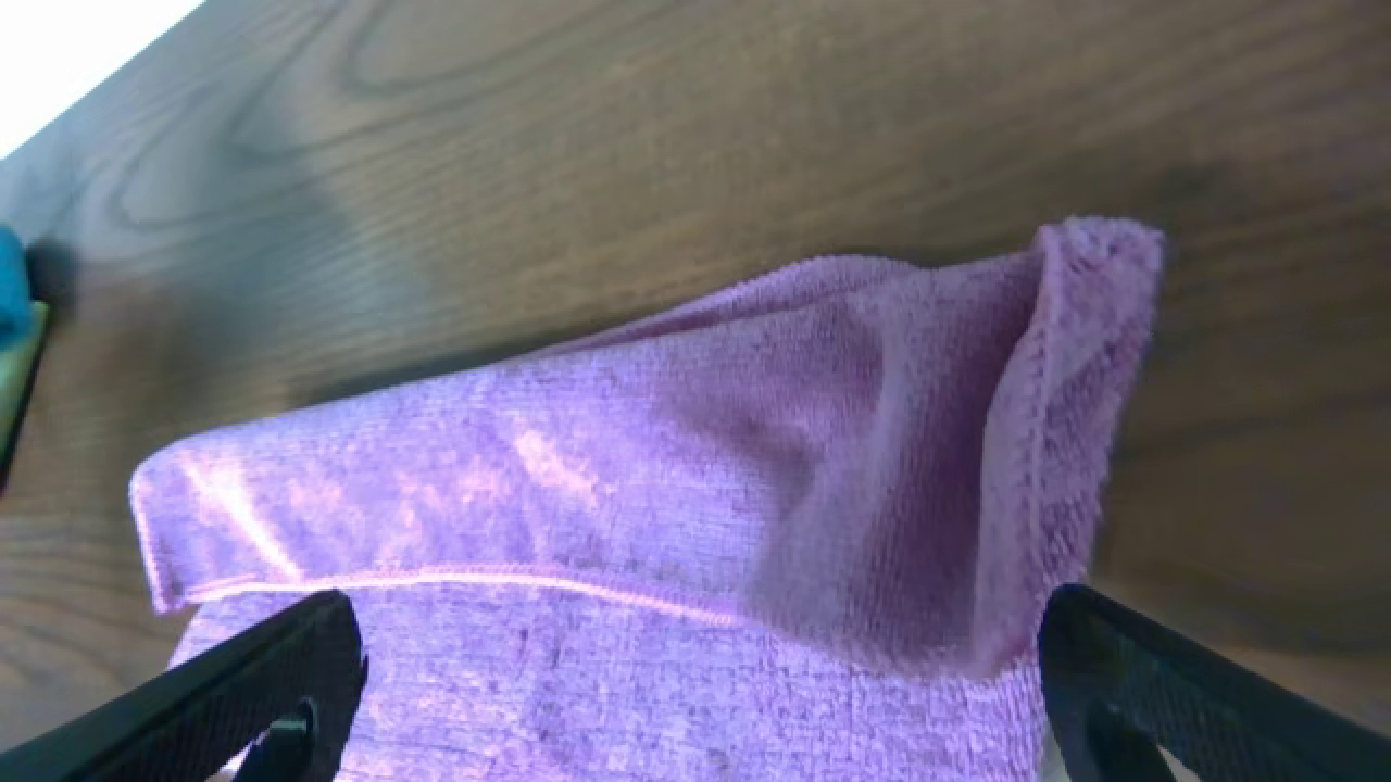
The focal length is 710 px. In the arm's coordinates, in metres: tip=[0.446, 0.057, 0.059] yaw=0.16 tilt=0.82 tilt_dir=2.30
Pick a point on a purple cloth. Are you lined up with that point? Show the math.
Purple cloth: at (698, 535)
Spot straight below the gripper: (799, 623)
Offset right in the picture ≈ -0.029 m
Offset up in the picture ≈ 0.017 m
Picture right, in the arm's axes = (cos(yaw), sin(yaw)) = (cos(0.16), sin(0.16)) = (0.987, 0.159)
Picture up, in the arm's axes = (-sin(yaw), cos(yaw)) = (-0.159, 0.987)
Move = offset right · picture right + offset up · picture up = -0.029 · (0.987, 0.159) + 0.017 · (-0.159, 0.987) = (-0.031, 0.012) m
Target = tip + move = (0.446, 0.057) + (-0.031, 0.012) = (0.415, 0.069) m
Distance to move = √((-0.031)² + 0.012²) = 0.033 m
Lined up (within 0.02 m)? 0.033 ≥ 0.02, so no
